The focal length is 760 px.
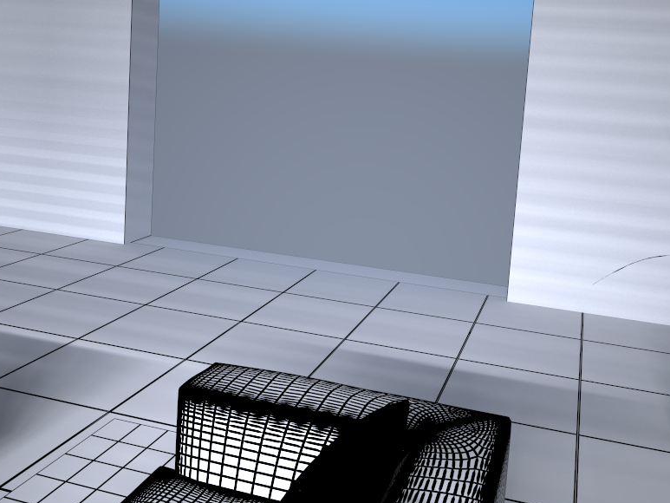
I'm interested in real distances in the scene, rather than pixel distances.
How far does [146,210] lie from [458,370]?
316cm

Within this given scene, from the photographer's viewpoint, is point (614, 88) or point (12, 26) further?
point (12, 26)

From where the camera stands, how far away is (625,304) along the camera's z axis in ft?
15.5

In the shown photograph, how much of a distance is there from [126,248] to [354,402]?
395 cm

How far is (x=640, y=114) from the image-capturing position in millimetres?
4459

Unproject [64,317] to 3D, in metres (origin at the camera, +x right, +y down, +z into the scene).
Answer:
(-1.45, 0.35, 4.23)

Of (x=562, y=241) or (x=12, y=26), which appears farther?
(x=12, y=26)

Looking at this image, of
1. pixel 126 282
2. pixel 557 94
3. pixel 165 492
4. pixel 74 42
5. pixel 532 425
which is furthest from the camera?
pixel 74 42

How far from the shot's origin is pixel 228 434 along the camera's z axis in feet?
6.97

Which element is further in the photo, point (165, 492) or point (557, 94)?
point (557, 94)

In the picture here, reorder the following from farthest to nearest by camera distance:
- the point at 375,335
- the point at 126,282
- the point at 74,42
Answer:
the point at 74,42 > the point at 126,282 > the point at 375,335

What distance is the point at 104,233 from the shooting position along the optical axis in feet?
19.2

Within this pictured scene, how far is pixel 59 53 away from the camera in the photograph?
5662mm

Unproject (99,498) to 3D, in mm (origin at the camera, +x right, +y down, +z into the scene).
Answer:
(-760, 788, 2627)

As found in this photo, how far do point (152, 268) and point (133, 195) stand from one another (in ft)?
2.77

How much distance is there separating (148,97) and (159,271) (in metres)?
1.45

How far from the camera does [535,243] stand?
4832 mm

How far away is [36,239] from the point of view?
228 inches

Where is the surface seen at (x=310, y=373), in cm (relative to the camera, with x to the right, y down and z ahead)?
(-11, 56, 369)

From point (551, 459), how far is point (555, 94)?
2407 mm

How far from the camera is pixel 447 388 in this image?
11.8 ft

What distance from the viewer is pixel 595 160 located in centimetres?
460

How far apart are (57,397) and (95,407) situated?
0.19 m
